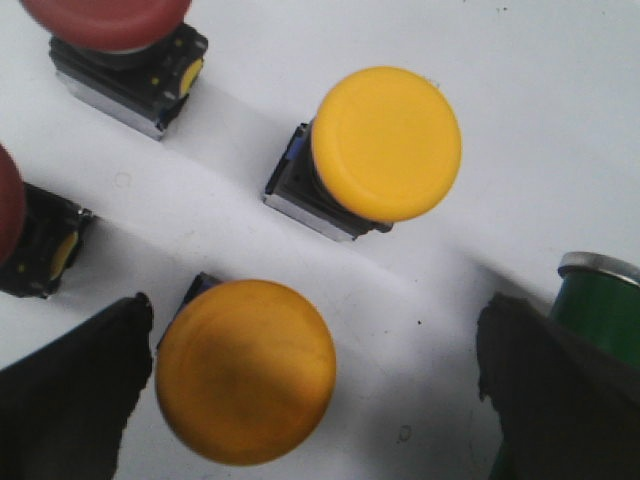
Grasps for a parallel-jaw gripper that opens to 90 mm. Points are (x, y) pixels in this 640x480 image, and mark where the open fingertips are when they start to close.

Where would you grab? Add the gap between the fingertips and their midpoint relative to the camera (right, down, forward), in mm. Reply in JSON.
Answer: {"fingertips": [[294, 81], [411, 252]], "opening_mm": 62, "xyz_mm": [10, -15, 148]}

